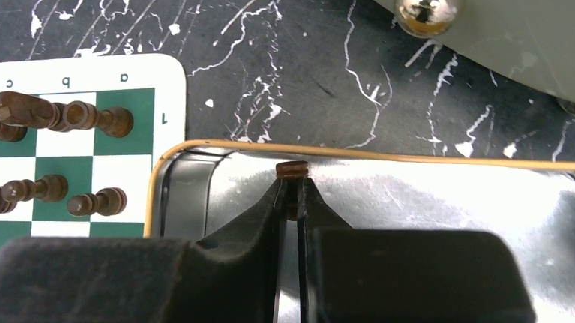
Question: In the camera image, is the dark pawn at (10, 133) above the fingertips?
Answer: yes

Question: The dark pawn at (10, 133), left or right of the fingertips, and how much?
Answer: 16.1 centimetres left

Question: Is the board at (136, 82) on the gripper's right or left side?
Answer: left

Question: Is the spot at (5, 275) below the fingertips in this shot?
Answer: yes

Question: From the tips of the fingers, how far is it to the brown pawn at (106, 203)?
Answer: 10.0 centimetres

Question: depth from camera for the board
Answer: 18.2 centimetres

